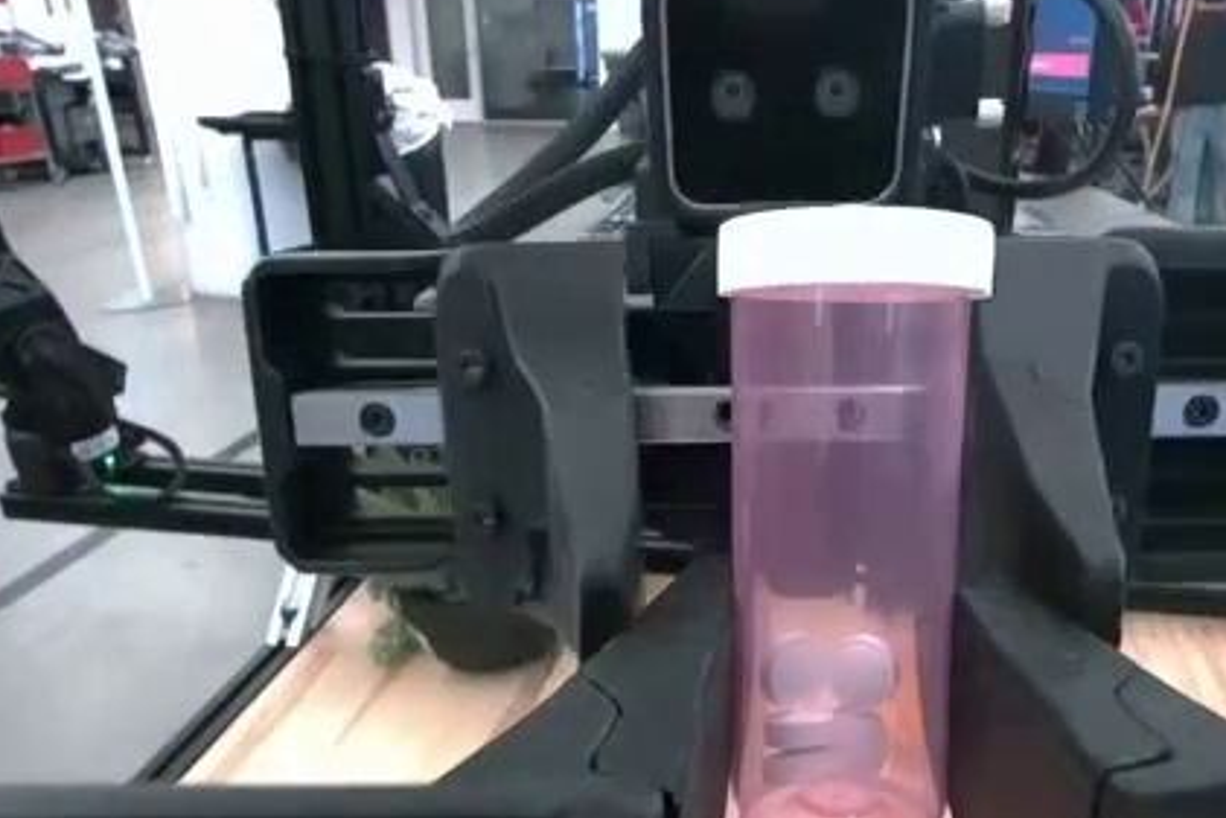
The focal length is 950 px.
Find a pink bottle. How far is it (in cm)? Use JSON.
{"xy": [848, 280], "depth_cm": 8.2}
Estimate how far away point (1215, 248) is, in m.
0.15
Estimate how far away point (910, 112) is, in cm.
17.0
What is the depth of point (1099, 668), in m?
0.07
